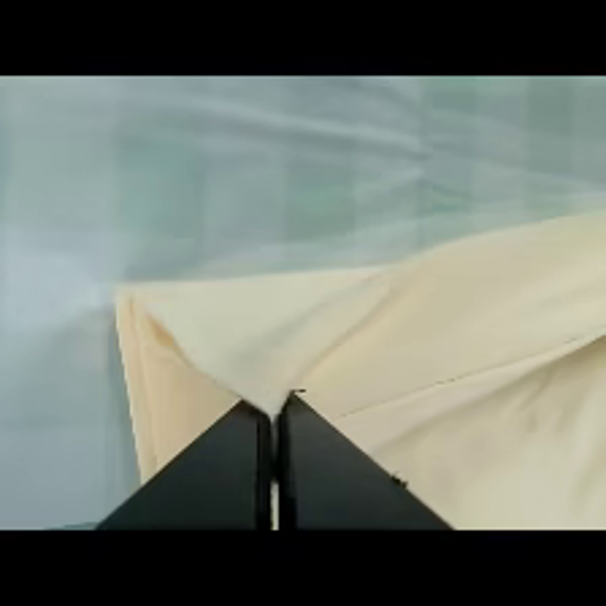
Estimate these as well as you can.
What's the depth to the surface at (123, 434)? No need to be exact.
about 26 centimeters

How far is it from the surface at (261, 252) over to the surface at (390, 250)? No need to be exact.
about 7 centimeters

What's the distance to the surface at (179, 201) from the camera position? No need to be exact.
about 27 centimeters

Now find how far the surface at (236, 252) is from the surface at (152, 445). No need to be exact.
about 9 centimeters

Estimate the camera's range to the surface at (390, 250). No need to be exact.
about 33 centimeters

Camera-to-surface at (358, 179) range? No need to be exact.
about 32 centimeters

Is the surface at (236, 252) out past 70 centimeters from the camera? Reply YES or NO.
NO

